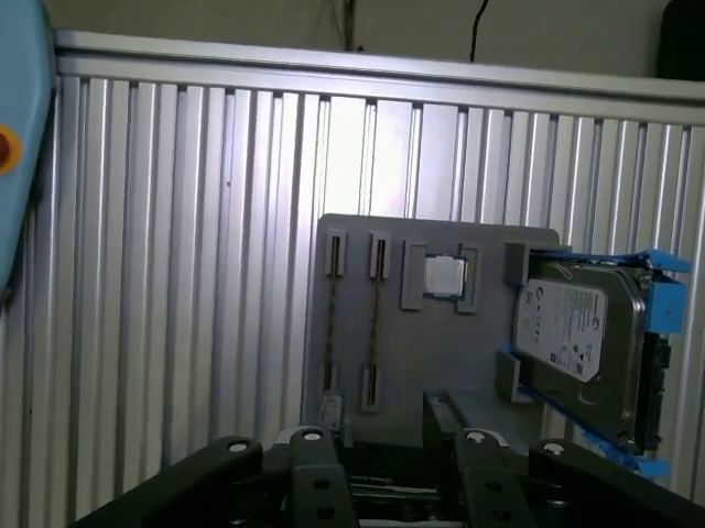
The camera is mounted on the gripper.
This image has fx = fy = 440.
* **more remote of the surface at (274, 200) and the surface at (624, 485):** surface at (274, 200)
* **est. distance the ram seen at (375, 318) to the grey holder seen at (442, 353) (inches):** 2.6
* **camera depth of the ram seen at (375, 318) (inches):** 14.3
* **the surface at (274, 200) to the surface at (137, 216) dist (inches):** 4.6
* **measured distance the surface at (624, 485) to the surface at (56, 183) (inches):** 16.7
